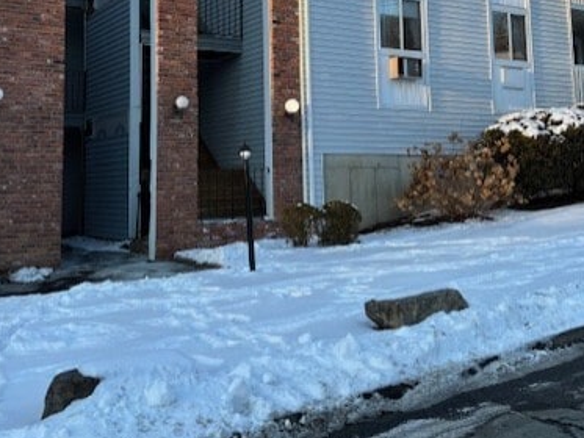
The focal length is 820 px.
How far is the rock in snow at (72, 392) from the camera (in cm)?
467.6
